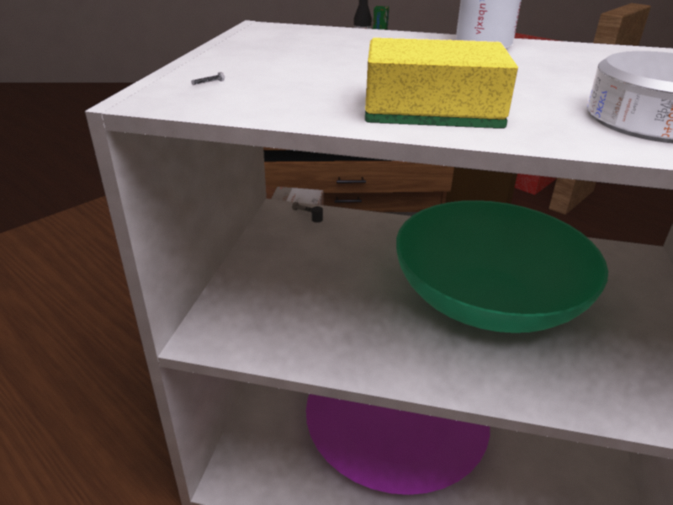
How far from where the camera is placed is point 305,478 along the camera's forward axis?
2.036 feet

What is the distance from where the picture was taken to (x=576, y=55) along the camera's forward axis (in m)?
0.495

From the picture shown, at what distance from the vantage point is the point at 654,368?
47.3cm

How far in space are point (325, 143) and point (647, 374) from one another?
349 mm

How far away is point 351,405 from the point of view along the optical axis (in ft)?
2.309

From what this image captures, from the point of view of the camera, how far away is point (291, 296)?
1.793 ft

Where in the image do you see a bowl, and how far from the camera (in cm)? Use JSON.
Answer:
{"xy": [500, 265], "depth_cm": 58.8}

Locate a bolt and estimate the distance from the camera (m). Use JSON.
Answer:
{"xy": [208, 79], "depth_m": 0.405}

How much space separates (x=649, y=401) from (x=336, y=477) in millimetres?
339

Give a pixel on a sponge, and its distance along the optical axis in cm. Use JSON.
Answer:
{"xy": [439, 82], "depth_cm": 32.8}

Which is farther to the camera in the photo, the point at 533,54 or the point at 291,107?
the point at 533,54

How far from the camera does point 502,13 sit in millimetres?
479

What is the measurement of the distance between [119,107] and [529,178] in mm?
2420

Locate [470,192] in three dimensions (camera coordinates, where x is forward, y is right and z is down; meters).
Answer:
(2.229, 0.548, -0.246)

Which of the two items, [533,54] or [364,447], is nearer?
[533,54]

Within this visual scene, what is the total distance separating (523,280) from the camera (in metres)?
0.568

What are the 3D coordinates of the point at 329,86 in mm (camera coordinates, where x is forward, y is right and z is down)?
(408, -5, -124)

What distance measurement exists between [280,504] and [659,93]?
20.57 inches

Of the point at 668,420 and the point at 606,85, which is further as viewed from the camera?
the point at 668,420

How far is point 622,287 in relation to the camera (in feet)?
1.865
